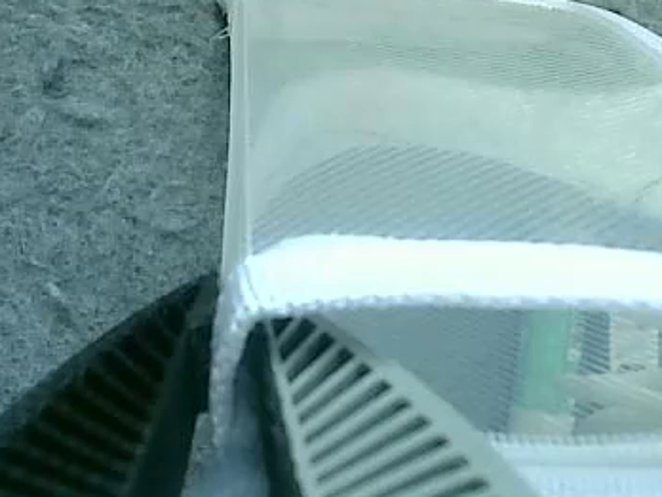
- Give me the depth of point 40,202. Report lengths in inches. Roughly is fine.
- 11 inches
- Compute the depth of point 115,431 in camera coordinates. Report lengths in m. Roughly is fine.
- 0.10 metres
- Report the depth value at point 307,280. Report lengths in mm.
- 126 millimetres
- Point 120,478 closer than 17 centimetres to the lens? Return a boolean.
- True
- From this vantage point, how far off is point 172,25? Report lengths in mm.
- 281 millimetres
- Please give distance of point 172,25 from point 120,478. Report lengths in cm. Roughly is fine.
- 21 centimetres
